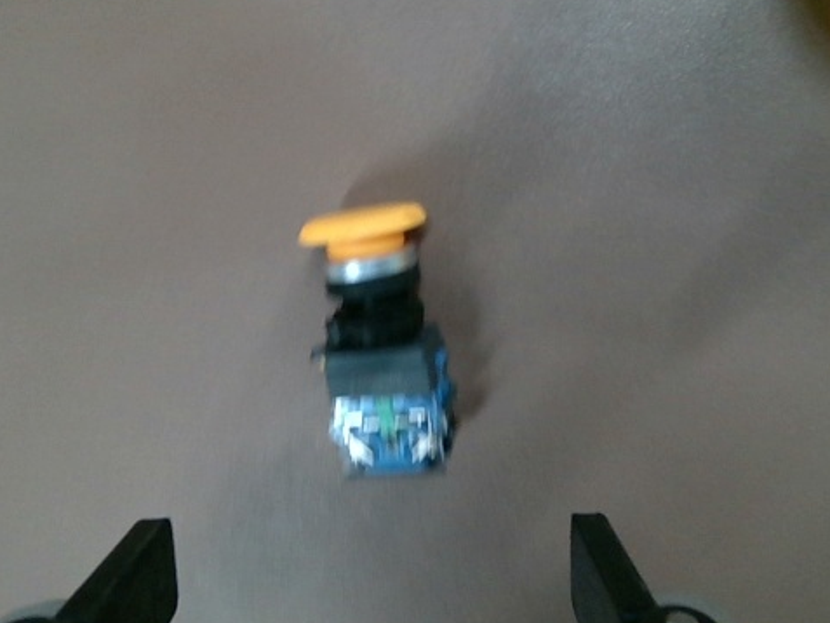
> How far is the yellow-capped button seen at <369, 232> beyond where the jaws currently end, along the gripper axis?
About 1.6 in.
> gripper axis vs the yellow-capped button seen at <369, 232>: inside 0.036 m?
No.
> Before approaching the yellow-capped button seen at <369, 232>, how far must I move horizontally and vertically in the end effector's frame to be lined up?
0.1 in to the left, then 2.8 in up.
